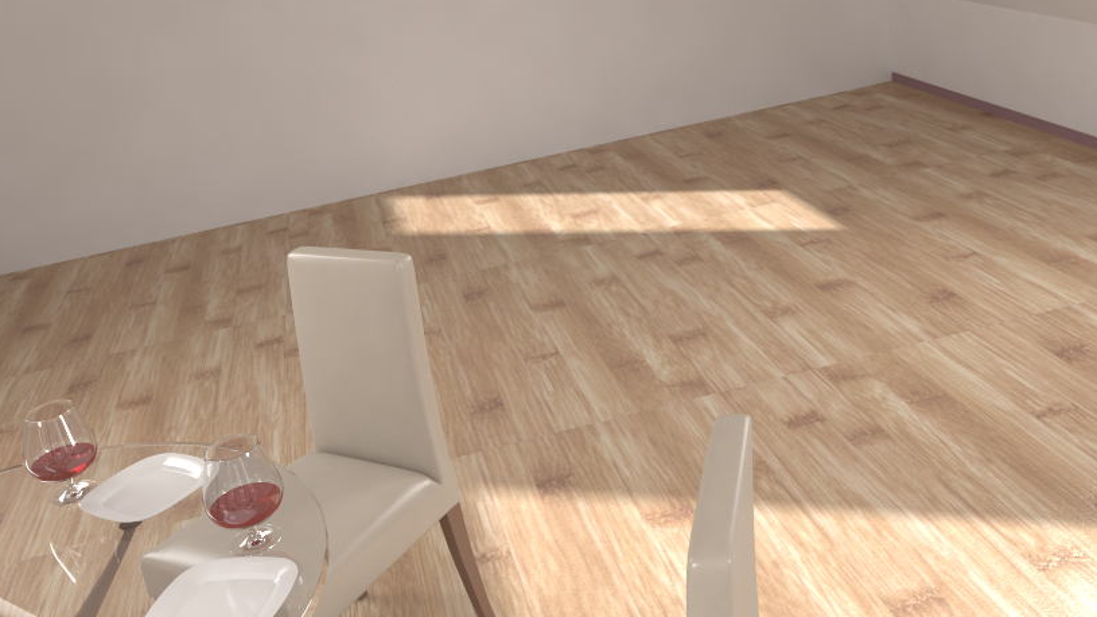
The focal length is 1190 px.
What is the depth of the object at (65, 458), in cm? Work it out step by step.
Edges: (60, 399), (60, 503)
Physical size ≈ 20.5 cm
Size in the image = 503 - 399 = 104 px
Distance from the camera = focal length × physical size / size in the image = 1190 × 20.5 / 104 = 234.6 cm
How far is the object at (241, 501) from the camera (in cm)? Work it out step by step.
Edges: (241, 433), (241, 554)
Physical size ≈ 20.8 cm
Size in the image = 554 - 433 = 121 px
Distance from the camera = focal length × physical size / size in the image = 1190 × 20.8 / 121 = 204.6 cm
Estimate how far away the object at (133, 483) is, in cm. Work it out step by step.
Edges: (92, 515), (201, 458)
Physical size ≈ 23.7 cm
Size in the image = √((201 - 92)² + (515 - 458)²) = 123 px
Distance from the camera = focal length × physical size / size in the image = 1190 × 23.7 / 123 = 229.3 cm
